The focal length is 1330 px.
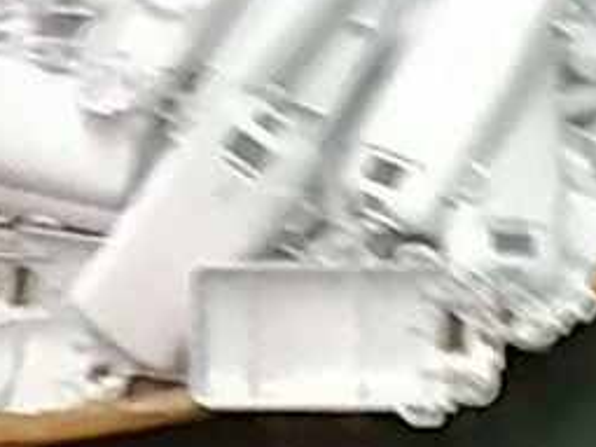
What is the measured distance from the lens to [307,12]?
1.479 feet

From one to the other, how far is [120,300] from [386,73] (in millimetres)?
116

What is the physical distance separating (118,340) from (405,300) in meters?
0.100

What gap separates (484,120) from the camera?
0.420 m

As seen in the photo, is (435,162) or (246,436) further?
(246,436)

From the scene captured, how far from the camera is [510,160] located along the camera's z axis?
43.1cm

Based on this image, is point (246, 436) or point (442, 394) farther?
point (246, 436)

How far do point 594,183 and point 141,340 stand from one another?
0.550ft

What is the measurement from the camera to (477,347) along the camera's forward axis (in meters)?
0.415

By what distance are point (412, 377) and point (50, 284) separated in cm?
14.6

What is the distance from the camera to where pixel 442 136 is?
1.378 ft

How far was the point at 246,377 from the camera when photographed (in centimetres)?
42.6

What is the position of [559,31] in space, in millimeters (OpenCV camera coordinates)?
(92, -68, 467)

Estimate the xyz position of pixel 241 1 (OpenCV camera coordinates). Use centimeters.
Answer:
(-1.9, -7.5, 45.1)

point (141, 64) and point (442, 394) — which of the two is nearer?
point (442, 394)

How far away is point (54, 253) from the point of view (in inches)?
19.24

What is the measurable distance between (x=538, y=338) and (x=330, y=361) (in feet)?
0.218

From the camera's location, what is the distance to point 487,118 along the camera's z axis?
0.420 metres

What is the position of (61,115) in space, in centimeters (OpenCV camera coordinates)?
(-8.0, -3.6, 46.0)

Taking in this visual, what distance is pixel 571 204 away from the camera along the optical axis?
1.507 ft
